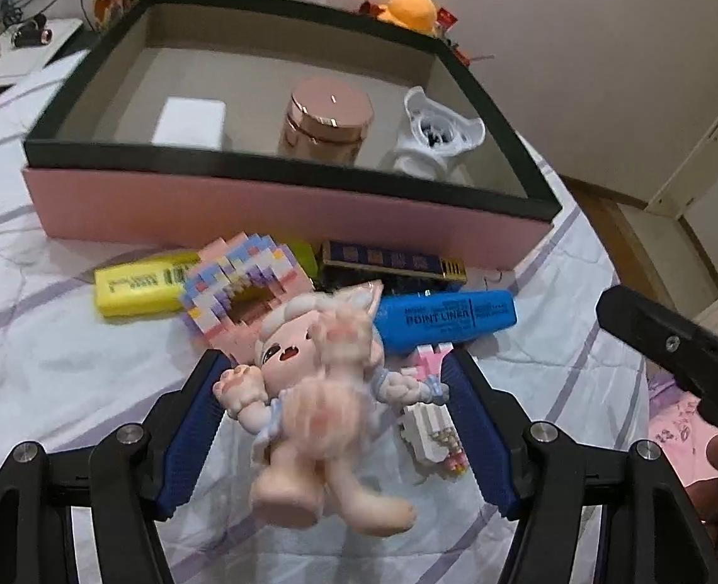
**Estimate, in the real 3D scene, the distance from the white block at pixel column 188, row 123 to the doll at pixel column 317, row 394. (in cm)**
17.2 cm

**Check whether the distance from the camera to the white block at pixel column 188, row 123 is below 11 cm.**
no

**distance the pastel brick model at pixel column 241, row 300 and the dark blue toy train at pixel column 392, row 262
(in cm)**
8.1 cm

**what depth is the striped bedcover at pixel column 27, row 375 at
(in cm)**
11.4 cm

